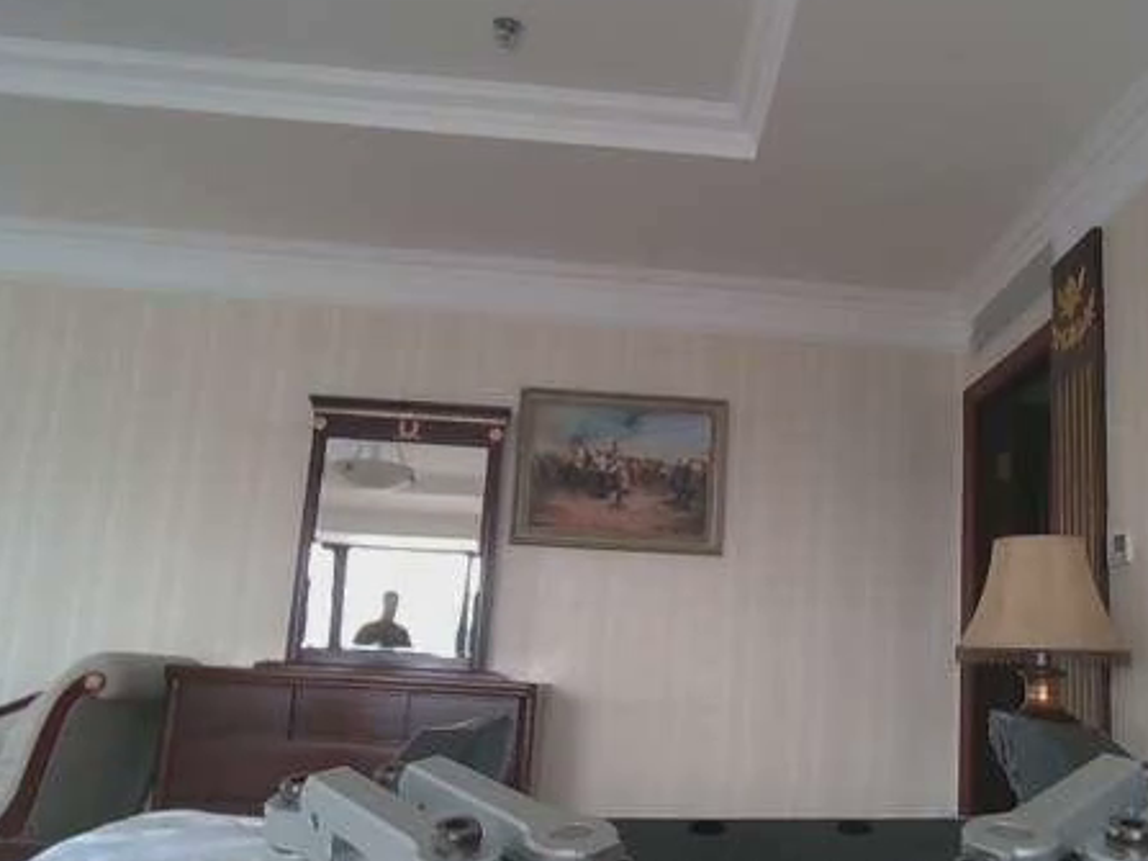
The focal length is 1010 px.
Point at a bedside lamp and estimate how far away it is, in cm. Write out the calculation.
Position in the image: (1041, 610)
Edges: (1025, 691), (1079, 538)
Apparent span = √((1079 - 1025)² + (691 - 538)²) = 162 px
Actual span ≈ 41.7 cm
Distance = focal length × actual span / apparent span = 1010 × 41.7 / 162 = 260.0 cm
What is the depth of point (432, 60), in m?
2.862
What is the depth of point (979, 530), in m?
3.796
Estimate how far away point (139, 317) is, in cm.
381.0
